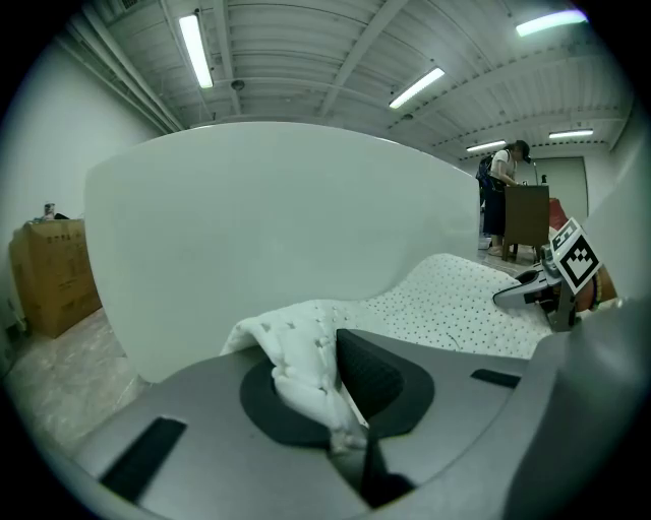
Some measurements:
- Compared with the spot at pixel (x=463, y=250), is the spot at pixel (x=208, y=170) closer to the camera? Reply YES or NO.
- YES
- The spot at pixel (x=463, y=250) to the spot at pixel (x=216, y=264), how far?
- approx. 79.1 centimetres
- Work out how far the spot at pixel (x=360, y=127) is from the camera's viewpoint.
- approx. 295.9 centimetres
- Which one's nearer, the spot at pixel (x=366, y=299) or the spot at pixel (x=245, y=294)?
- the spot at pixel (x=245, y=294)
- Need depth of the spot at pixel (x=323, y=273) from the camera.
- approx. 30.9 centimetres
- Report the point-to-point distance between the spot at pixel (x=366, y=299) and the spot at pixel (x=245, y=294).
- approx. 26.7 centimetres
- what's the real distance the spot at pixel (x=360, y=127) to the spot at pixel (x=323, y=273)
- approx. 418.0 centimetres
